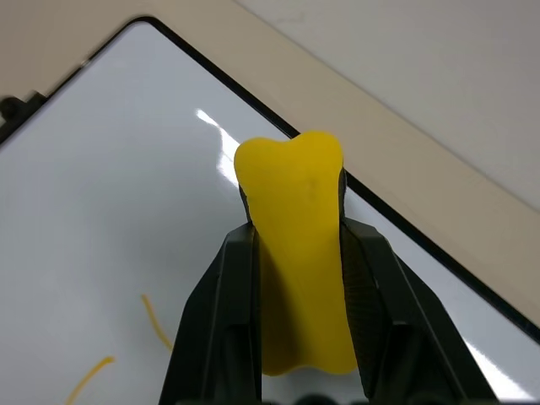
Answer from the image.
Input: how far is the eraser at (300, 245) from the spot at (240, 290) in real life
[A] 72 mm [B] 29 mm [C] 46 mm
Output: [B]
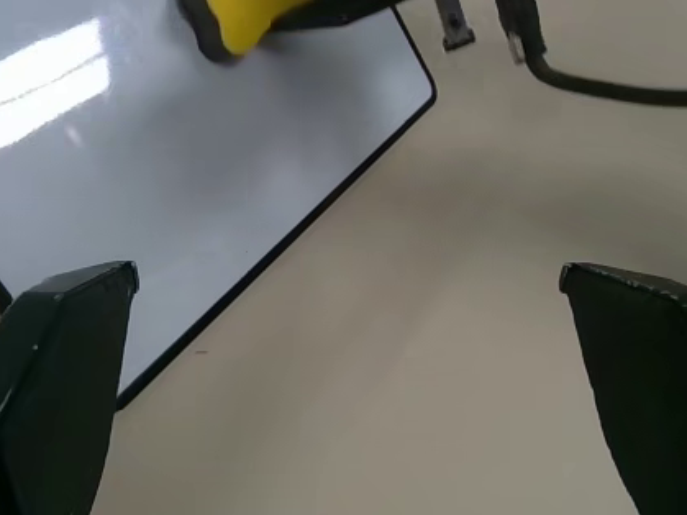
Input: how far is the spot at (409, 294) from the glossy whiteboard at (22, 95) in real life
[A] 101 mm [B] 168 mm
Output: [B]
